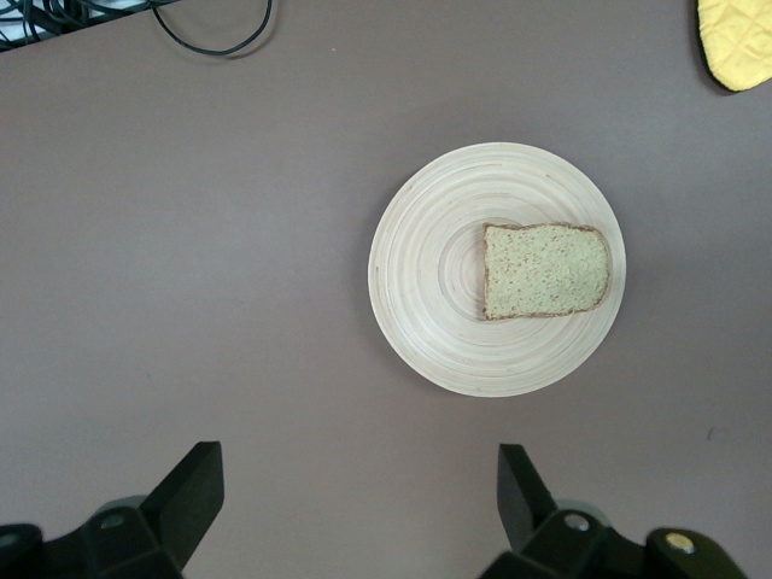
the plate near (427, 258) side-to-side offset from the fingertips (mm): right by 56
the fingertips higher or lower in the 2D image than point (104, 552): higher
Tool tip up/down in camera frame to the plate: up
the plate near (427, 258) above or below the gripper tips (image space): above
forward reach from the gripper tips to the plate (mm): 424
